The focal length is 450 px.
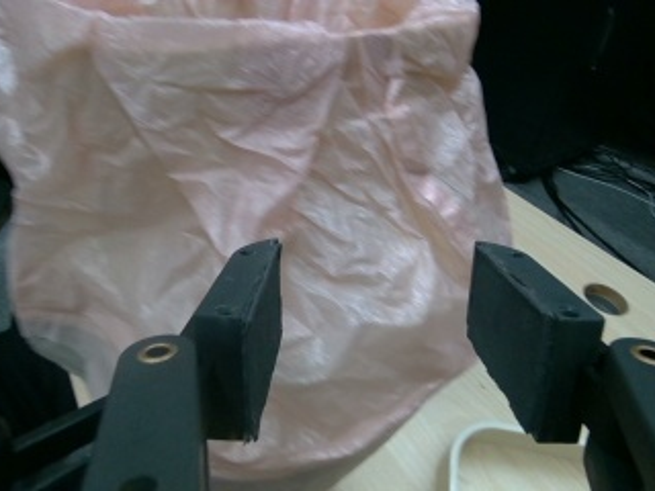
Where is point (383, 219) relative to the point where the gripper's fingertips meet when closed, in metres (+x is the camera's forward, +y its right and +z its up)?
(0.060, 0.011, 0.016)

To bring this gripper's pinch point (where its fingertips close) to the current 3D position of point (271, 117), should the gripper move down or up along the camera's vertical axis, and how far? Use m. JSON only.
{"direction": "up", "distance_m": 0.052}

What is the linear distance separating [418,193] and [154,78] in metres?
0.10

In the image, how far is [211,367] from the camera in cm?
7.2

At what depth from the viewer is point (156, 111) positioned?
0.14m

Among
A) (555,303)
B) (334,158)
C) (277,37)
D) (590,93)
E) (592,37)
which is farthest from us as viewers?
(590,93)

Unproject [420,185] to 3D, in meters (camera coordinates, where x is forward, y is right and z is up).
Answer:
(0.176, 0.037, 0.024)

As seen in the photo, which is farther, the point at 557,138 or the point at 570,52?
the point at 557,138

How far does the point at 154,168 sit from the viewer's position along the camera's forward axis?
6.11 inches

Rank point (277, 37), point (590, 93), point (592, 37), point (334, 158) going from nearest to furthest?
point (277, 37) < point (334, 158) < point (592, 37) < point (590, 93)

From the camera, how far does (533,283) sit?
0.261ft

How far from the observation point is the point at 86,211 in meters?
0.16

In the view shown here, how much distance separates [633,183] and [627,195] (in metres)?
0.14

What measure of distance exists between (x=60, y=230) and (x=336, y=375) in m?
0.11

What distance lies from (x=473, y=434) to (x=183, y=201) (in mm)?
290

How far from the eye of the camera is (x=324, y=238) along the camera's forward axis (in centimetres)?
16.6

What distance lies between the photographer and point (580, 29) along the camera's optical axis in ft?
4.89

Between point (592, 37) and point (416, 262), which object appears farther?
point (592, 37)

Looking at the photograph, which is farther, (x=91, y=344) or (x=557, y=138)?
(x=557, y=138)

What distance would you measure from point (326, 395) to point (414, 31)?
5.40 inches

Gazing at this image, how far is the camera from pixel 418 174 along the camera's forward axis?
17.7 centimetres

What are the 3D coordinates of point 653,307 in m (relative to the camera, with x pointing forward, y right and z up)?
(0.497, 0.373, -0.072)

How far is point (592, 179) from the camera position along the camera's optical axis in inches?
79.71

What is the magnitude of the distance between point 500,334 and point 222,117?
115mm

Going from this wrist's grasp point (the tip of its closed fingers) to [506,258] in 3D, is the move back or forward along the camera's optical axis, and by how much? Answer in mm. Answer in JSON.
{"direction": "back", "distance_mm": 22}

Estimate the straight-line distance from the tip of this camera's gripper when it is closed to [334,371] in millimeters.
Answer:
60

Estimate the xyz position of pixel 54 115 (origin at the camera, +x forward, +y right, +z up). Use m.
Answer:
(0.148, -0.090, 0.043)
